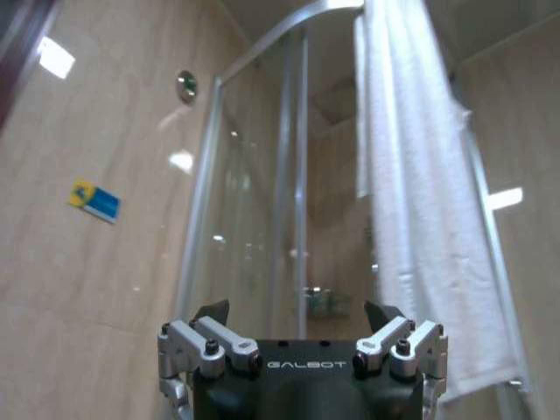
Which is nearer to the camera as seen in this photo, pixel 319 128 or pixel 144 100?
pixel 144 100

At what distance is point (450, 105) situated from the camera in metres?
0.705

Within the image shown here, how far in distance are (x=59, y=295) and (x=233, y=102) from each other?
79.3 cm

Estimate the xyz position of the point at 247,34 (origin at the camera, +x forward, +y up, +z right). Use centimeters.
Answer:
(145.1, 68.9, -18.2)

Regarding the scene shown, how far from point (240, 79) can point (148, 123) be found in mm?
396

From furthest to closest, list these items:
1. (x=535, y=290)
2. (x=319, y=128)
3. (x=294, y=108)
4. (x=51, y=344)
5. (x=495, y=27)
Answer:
1. (x=319, y=128)
2. (x=495, y=27)
3. (x=535, y=290)
4. (x=294, y=108)
5. (x=51, y=344)

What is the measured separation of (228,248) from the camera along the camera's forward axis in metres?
0.963

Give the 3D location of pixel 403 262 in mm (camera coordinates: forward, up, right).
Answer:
(583, -74, 249)

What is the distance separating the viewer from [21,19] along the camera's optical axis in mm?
716

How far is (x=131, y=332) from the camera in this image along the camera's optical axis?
2.575 feet

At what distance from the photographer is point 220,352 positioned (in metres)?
0.123

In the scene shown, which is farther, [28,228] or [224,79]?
[224,79]

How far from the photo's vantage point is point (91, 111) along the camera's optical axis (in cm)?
80.7

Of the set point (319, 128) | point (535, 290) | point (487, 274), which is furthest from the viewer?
point (319, 128)

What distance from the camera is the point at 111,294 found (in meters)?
0.762

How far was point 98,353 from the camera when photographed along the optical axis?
713 millimetres

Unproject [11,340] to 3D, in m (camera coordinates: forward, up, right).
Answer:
(0.594, -0.200, -0.569)

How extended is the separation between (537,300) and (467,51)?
95.3 cm

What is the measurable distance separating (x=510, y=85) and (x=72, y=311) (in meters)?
1.813

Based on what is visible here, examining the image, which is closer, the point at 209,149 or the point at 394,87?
the point at 394,87

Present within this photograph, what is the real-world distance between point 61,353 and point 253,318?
0.447 m

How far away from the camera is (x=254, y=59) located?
110.4cm

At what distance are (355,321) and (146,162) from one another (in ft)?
3.561
